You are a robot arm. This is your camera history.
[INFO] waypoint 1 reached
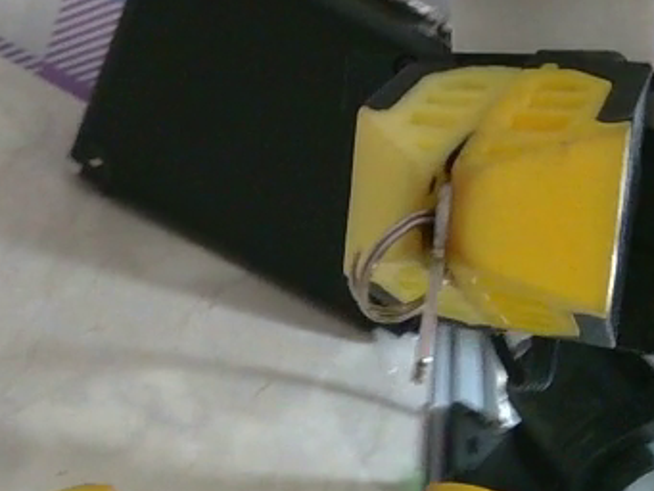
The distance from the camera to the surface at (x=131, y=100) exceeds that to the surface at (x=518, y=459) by 2.6 inches.
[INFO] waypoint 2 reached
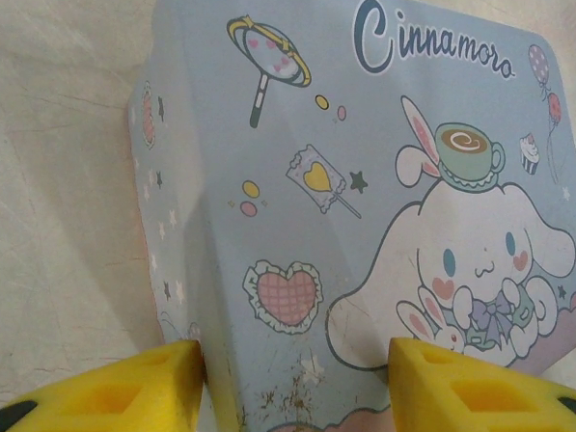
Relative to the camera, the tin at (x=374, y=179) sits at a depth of 4.0 inches.
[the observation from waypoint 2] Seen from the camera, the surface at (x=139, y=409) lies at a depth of 2.4 inches.
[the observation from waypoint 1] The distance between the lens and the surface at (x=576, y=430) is 15.5 inches.
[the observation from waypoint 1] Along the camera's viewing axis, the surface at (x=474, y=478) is 18.3 inches out.
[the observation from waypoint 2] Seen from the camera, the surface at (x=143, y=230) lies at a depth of 5.5 inches.
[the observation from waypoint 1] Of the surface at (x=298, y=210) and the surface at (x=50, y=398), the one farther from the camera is the surface at (x=298, y=210).
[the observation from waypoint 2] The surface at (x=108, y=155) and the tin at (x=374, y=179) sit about 3.8 inches from each other.
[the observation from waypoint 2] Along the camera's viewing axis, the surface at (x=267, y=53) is 3.5 inches out.
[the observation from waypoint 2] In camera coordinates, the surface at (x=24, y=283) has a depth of 4.7 inches.
